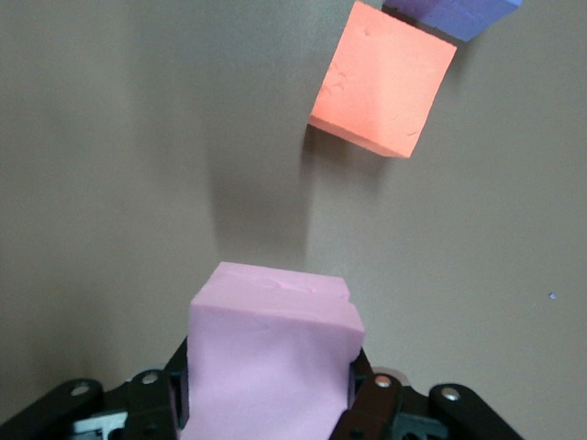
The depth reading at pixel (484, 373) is two hundred eighty-seven millimetres.
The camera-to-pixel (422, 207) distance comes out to two hundred sixty-one millimetres.
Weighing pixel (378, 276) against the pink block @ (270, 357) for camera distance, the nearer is the pink block @ (270, 357).
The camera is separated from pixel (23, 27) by two hundred thirty-six millimetres.
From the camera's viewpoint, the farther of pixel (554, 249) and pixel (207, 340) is pixel (554, 249).
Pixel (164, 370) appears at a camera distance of one hundred twenty-one millimetres.
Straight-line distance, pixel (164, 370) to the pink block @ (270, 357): thirty-six millimetres.
